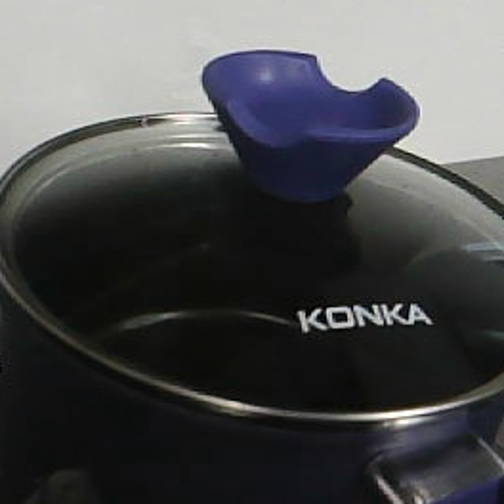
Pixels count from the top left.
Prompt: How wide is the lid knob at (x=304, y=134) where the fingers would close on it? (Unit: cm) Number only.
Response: 4.8

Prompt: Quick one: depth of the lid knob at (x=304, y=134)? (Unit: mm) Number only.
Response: 238

